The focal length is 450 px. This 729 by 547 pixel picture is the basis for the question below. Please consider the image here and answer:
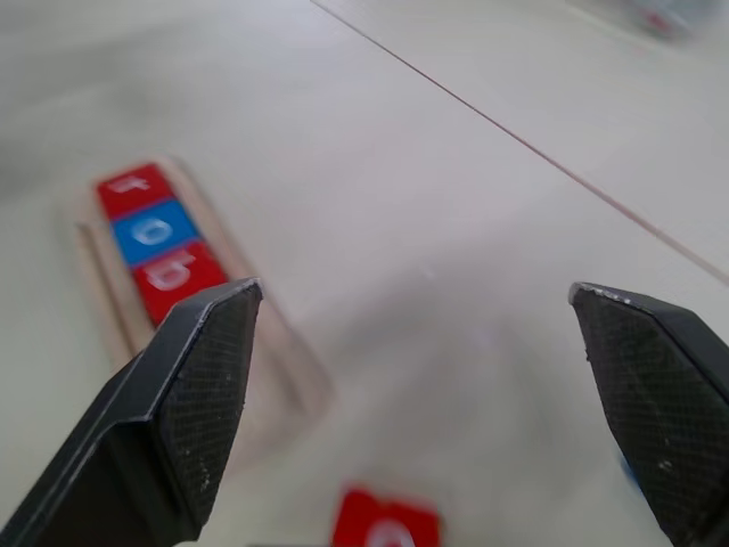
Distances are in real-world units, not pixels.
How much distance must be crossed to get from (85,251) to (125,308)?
40mm

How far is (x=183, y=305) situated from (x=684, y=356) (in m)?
0.081

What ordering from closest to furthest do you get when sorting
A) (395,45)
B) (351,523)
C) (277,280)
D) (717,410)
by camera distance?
1. (717,410)
2. (351,523)
3. (277,280)
4. (395,45)

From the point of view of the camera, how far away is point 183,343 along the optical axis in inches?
2.68

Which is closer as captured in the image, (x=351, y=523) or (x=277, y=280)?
(x=351, y=523)

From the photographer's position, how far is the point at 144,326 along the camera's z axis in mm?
164

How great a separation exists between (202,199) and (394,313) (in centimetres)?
10.8

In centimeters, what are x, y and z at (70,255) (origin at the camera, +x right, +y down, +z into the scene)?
(-12.1, -0.7, 18.7)

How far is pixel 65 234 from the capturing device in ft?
0.640

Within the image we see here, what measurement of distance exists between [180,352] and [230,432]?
0.077 feet

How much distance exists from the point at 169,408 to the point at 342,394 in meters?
0.093

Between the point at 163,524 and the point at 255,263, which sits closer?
the point at 163,524

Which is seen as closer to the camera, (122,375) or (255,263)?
(122,375)

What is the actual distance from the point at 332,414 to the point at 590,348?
0.082 m

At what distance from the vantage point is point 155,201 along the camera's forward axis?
0.674 ft

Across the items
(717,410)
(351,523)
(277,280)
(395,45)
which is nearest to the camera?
(717,410)

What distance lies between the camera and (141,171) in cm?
21.9

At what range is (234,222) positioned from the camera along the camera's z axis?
0.654 ft

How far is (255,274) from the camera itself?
0.596 feet

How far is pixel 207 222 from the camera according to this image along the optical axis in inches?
7.85

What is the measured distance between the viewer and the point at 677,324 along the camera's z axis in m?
0.072

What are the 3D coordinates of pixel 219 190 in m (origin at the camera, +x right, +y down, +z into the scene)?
(-0.066, -0.039, 0.212)

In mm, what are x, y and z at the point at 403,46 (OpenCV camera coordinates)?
(30, -153, 300)
